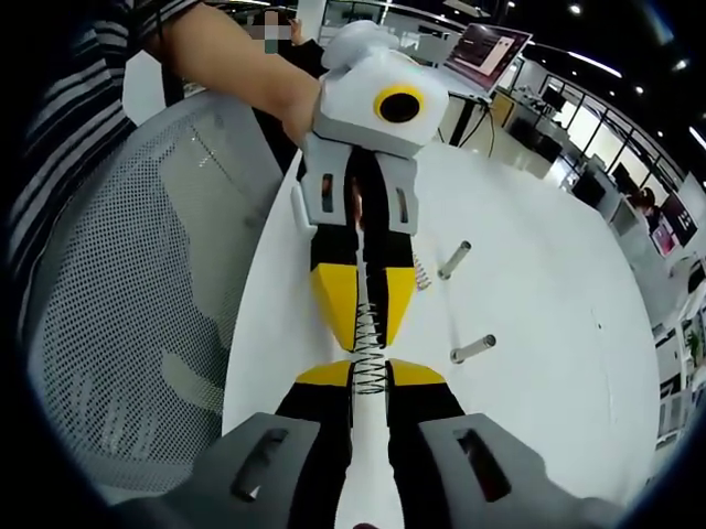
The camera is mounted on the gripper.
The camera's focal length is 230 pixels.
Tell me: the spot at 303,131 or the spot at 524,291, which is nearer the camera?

the spot at 303,131

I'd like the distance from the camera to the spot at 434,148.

about 48.5 cm

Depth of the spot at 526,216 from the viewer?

about 39.8 cm

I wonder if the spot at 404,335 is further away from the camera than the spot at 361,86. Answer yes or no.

yes

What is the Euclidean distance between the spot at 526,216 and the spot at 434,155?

about 24.1 cm

